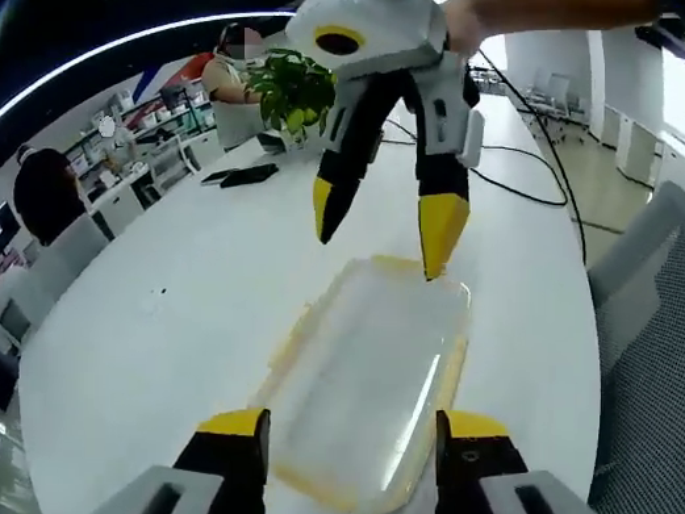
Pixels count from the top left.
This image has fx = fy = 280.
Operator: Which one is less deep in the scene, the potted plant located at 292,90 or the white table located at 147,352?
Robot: The white table
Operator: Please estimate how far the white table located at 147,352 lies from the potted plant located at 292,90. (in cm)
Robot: 63.5 centimeters
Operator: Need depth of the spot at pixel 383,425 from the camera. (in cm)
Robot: 18.3 centimeters
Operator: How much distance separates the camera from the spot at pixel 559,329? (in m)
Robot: 0.205 meters
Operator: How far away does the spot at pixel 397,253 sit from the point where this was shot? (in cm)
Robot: 33.9 centimeters
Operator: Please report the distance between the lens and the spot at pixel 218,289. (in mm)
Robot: 359 millimeters
